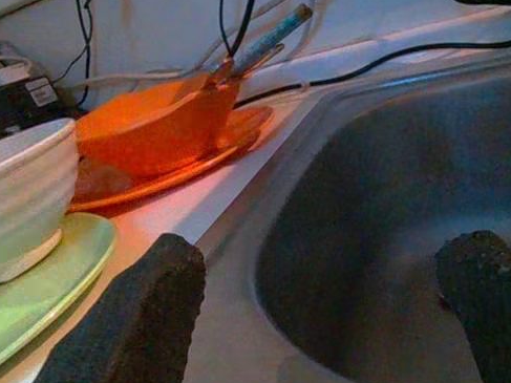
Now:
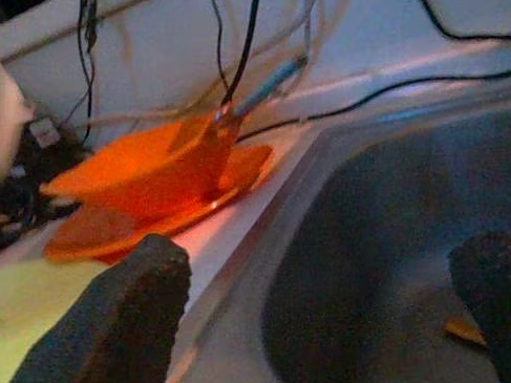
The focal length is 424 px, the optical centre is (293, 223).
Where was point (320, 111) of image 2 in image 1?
[323, 77]
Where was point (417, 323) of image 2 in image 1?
[411, 290]
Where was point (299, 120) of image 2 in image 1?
[301, 85]
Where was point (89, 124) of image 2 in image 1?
[87, 84]
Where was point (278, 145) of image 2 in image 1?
[279, 107]
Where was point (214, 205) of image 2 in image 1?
[211, 162]
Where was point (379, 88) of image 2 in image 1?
[384, 54]
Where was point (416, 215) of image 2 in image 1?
[415, 183]
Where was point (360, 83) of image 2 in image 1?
[365, 49]
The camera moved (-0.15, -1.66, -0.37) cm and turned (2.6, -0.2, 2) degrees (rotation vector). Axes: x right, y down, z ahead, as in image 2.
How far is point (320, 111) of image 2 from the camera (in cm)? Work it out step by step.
In image 1: (323, 77)
Lens distortion: small
With the camera's turn undone = (323, 77) rotated by (-2.6, 0.2, -2) degrees = (319, 97)
Disparity in y = 97 - 111 = -14 px
Pixels from centre = 97 - 223 = -126 px
Depth = (focal length × move down - pixels from centre × move ahead) / disparity = (424 × (-1.66) - (-126) × (-0.37)) / (-14) = (-703.84 - 46.62) / (-14) = -750.46 / (-14) = 53.6 cm
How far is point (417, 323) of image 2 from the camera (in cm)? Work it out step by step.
In image 1: (411, 290)
Lens distortion: small
With the camera's turn undone = (411, 290) rotated by (-2.6, 0.2, -2) degrees = (416, 306)
Disparity in y = 306 - 323 = -17 px
Pixels from centre = 306 - 223 = 83 px
Depth = (focal length × move down - pixels from centre × move ahead) / disparity = (424 × (-1.66) - 83 × (-0.37)) / (-17) = (-703.84 - (-30.71)) / (-17) = -673.13 / (-17) = 39.6 cm
